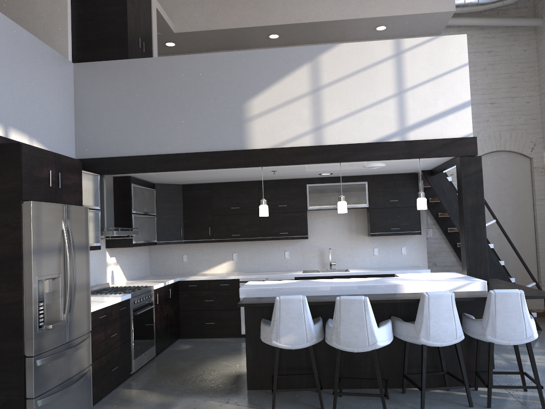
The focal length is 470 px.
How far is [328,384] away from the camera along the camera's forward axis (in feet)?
14.5

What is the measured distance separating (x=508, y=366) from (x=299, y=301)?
8.45 ft

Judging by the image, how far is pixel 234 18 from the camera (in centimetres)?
718

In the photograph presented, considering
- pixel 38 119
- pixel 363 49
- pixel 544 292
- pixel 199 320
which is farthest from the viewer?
pixel 199 320

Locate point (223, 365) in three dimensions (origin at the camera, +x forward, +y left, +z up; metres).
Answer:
(5.35, 0.56, -1.74)

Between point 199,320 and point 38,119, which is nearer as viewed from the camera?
point 38,119

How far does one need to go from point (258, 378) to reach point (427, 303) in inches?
68.4

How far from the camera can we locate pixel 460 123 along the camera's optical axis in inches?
195

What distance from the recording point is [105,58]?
5394 mm

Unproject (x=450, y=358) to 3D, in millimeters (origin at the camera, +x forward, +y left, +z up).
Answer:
(4318, -1629, -1338)

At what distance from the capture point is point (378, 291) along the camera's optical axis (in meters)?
4.40

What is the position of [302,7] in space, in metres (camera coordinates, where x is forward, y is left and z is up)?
(7.10, -0.44, 3.07)

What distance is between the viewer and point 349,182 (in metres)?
7.02

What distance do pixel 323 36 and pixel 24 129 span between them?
16.2 feet

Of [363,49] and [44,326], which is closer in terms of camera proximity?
[44,326]

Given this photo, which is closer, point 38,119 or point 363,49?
point 38,119

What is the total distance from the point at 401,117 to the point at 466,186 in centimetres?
99

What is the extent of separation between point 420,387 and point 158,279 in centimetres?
406

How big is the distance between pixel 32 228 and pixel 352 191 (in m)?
4.69

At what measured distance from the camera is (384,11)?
275 inches

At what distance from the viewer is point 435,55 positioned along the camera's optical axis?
5018 mm

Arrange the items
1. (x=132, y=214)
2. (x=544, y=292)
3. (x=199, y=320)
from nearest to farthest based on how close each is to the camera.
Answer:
1. (x=544, y=292)
2. (x=132, y=214)
3. (x=199, y=320)

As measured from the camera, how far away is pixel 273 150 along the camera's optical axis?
5099 millimetres
